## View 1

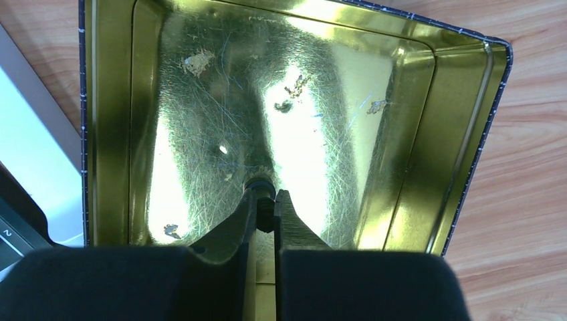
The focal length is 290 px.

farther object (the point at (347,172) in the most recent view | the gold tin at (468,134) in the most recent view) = point at (347,172) in the most recent view
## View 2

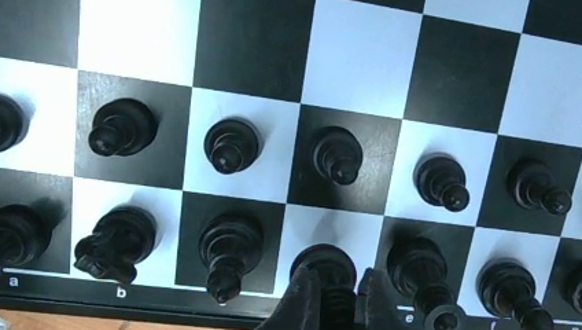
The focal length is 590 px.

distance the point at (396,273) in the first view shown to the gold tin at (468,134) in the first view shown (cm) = 13.5
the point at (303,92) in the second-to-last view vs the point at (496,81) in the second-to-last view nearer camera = point at (496,81) in the second-to-last view
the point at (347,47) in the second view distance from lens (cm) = 17.6
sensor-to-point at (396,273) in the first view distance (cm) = 3.2
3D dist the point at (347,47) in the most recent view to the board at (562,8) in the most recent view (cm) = 6.7
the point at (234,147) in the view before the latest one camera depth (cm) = 16.8
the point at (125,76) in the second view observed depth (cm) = 17.7
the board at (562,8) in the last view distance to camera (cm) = 17.4
